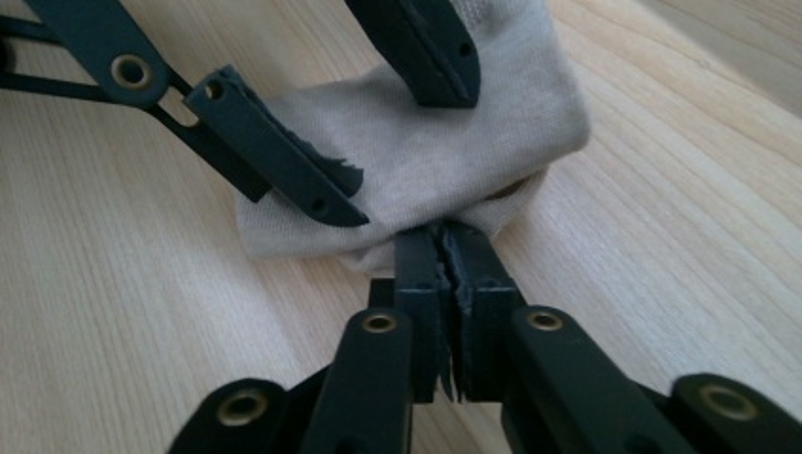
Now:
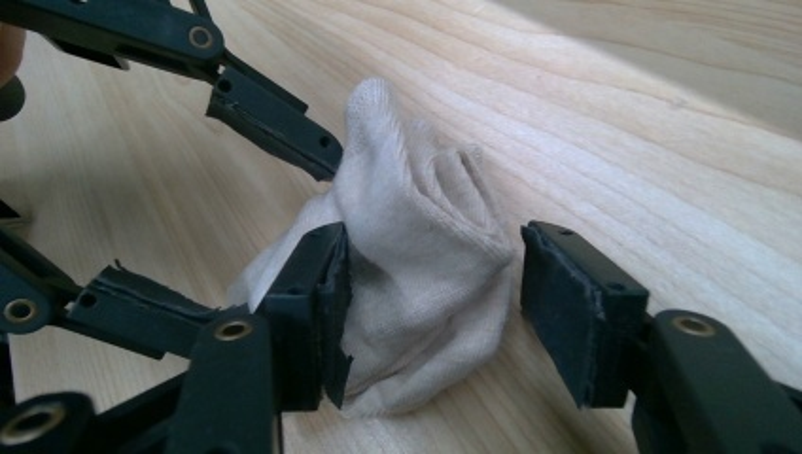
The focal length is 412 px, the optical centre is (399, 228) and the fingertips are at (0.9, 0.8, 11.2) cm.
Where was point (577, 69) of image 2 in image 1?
[620, 15]
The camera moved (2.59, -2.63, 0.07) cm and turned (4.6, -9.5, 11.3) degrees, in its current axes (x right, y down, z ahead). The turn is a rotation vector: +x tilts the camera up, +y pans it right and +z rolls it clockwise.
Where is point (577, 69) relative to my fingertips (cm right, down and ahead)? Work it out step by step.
Same point in image 1: (620, 15)
Lens distortion: small
With the camera's turn undone = (620, 15) rotated by (-4.6, 9.5, -11.3) degrees = (657, -11)
Disparity in x = 657 - 577 = 80 px
Pixels from centre = 657 - 399 = 258 px
Depth = (focal length * move right - pixels from centre * move ahead) / disparity = (412 * 2.59 - 258 * 0.07) / 80 = (1067.08 - 18.06) / 80 = 1049.02 / 80 = 13.1 cm
Right of the camera = (x - centre x) * depth / focal length = (577 - 399) * 13.1 / 412 = 5.7 cm
Down from the camera = (y - centre y) * depth / focal length = (69 - 228) * 13.1 / 412 = -5.1 cm
Offset = (right, down, depth) - fingertips = (5.7, -5.1, 13.1) - (0.9, 0.8, 11.2) = (4.8, -5.9, 1.9) cm
Between the fingers? no
